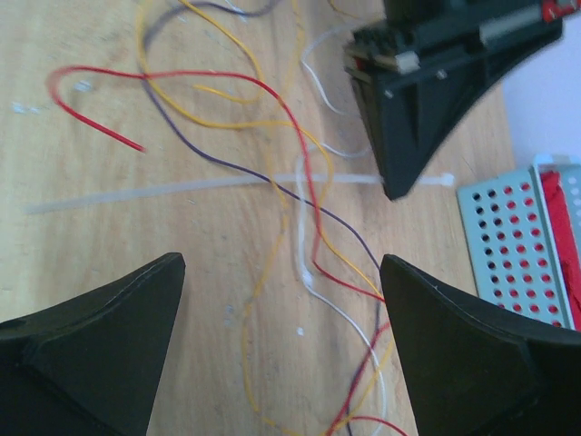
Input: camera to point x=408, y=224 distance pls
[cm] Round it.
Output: 33 centimetres
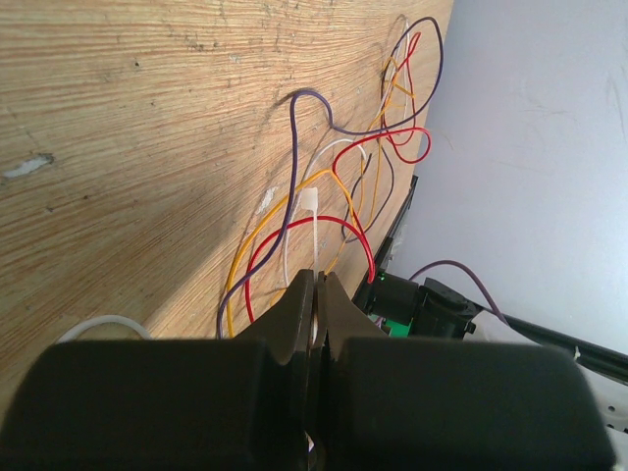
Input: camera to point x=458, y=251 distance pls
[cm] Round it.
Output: 81 centimetres
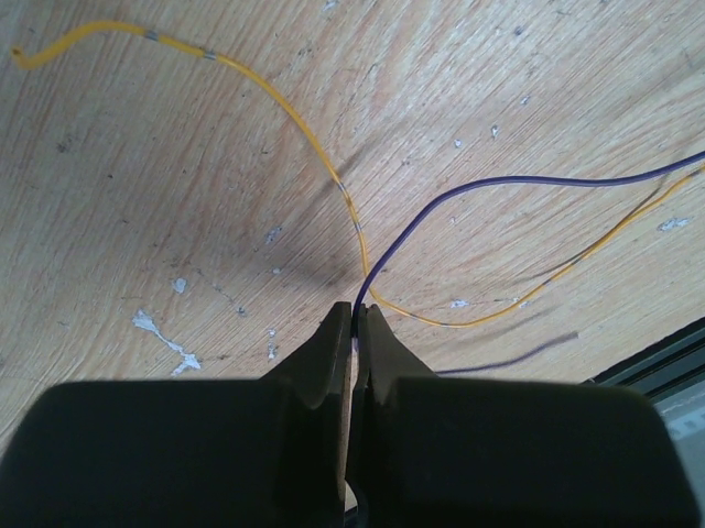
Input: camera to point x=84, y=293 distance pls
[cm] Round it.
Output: 15 centimetres
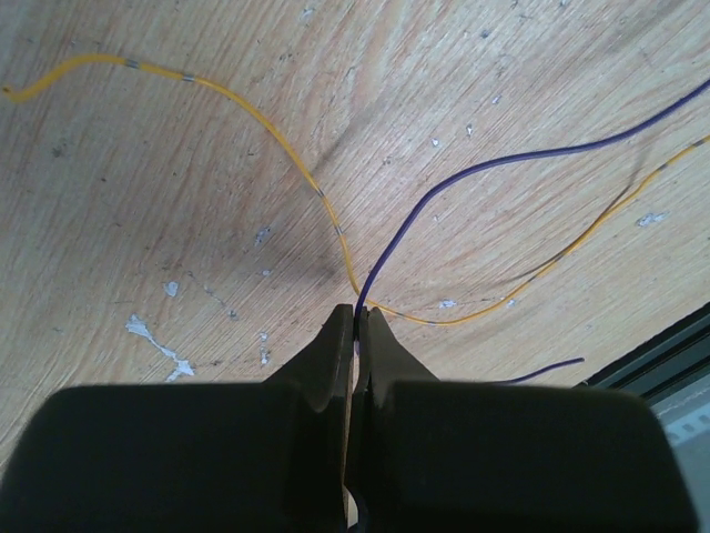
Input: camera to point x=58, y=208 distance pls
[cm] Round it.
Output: 13 centimetres
